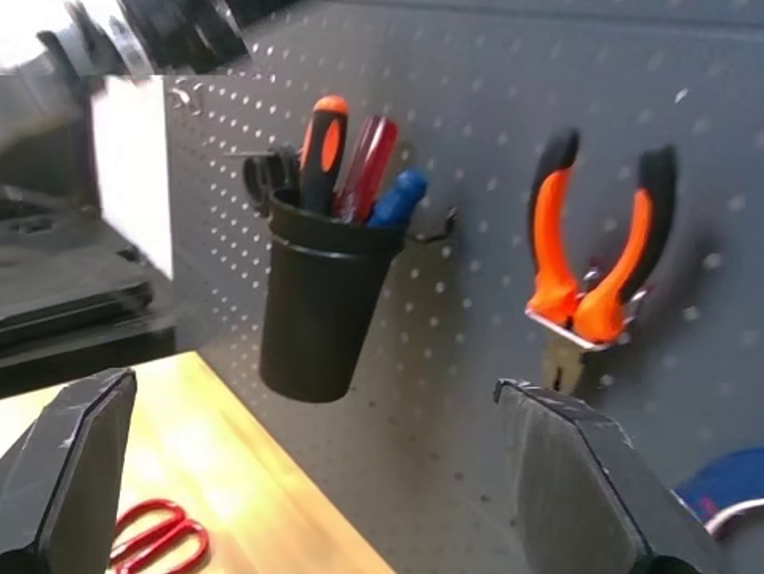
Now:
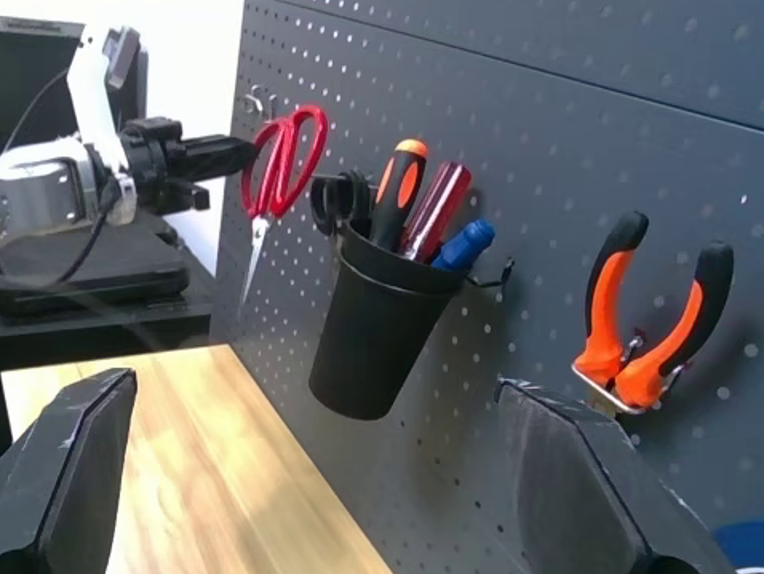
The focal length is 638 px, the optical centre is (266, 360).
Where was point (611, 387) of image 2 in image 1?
[570, 326]
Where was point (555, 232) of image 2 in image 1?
[491, 171]
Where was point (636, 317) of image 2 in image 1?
[589, 246]
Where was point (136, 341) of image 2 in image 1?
[105, 361]
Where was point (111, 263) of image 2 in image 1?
[73, 285]
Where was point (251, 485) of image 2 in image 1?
[230, 491]
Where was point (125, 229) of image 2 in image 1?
[87, 251]
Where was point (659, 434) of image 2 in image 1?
[628, 370]
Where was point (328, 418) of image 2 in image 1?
[300, 410]
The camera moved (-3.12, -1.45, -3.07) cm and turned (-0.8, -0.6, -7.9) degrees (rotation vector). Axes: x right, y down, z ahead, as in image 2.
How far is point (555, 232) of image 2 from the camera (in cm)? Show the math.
Match in image 1: (491, 171)
Lens distortion: small
Without the rotation = (491, 171) rotated by (0.8, 0.6, 7.9) degrees = (524, 194)
Shift in y = 194 − 232 = -38 px
Pixels from centre = 194 − 360 = -166 px
Depth = (focal length × move down − pixels from centre × move ahead) / shift = (638 × (-1.45) − (-166) × (-3.07)) / (-38) = (-925.1 − 509.62) / (-38) = -1434.72 / (-38) = 37.8 cm
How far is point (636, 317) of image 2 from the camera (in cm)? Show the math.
Match in image 1: (589, 246)
Lens distortion: small
Without the rotation = (589, 246) rotated by (0.8, 0.6, 7.9) degrees = (611, 283)
Shift in y = 283 − 317 = -34 px
Pixels from centre = 283 − 360 = -77 px
Depth = (focal length × move down − pixels from centre × move ahead) / shift = (638 × (-1.45) − (-77) × (-3.07)) / (-34) = (-925.1 − 236.39) / (-34) = -1161.49 / (-34) = 34.2 cm
